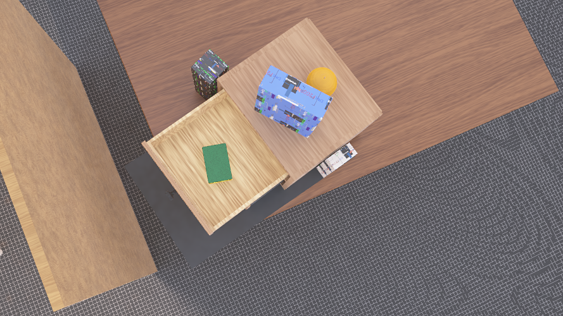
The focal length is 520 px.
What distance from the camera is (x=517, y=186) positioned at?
238.1 cm

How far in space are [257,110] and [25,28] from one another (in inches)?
30.83

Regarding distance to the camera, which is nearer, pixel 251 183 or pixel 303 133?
pixel 303 133

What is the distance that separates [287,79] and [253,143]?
0.34m

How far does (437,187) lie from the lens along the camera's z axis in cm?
234.2

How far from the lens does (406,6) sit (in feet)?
5.71

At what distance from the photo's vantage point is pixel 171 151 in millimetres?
1449

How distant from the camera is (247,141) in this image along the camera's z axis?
1.48 m

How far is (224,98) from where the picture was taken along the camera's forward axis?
4.876ft

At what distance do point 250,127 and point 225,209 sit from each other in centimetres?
24.3

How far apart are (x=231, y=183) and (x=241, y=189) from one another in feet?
0.11

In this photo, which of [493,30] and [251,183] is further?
[493,30]

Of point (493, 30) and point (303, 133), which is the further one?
point (493, 30)

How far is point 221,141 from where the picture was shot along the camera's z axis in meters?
1.47

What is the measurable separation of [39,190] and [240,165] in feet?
1.82

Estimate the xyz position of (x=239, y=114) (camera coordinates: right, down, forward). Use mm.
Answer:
(-119, -123, 1486)

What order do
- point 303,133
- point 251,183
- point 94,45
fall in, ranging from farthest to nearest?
point 94,45 > point 251,183 > point 303,133

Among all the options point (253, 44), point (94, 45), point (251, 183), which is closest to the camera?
point (251, 183)

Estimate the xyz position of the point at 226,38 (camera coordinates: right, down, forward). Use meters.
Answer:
(-0.175, -0.379, 1.656)

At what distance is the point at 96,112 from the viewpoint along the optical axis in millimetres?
2239

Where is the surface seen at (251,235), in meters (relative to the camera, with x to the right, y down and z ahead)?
(-0.127, 0.330, 2.222)

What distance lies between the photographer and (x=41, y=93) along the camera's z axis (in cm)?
141.9

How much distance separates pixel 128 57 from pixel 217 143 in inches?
16.70
